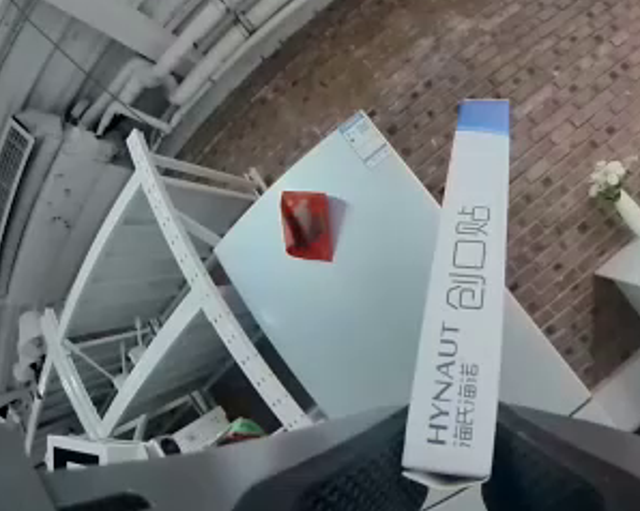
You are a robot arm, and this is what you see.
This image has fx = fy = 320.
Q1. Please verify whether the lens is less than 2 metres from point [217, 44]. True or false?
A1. true

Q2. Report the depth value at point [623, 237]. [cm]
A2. 85.1

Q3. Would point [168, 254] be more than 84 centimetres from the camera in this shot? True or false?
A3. true

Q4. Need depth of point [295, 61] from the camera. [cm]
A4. 152.1

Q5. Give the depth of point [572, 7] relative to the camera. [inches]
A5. 35.7

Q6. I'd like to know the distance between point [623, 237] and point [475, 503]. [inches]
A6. 42.0

